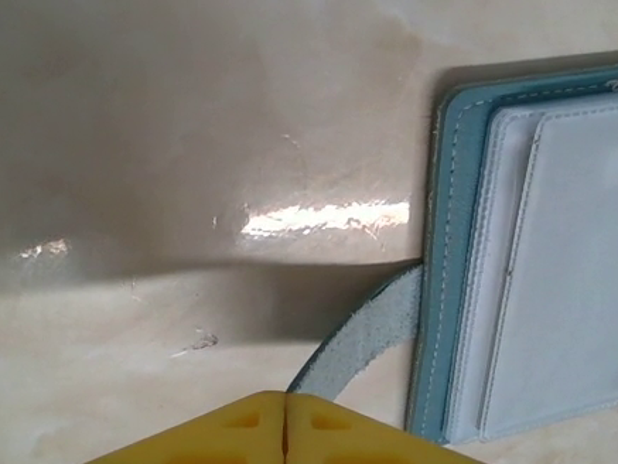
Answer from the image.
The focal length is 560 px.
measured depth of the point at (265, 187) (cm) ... 11.0
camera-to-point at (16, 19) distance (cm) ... 8.2
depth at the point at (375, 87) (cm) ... 10.7
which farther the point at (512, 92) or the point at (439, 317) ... point at (439, 317)
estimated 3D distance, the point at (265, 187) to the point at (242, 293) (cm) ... 2.5
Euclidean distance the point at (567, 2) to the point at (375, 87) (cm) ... 4.4
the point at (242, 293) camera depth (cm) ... 12.0
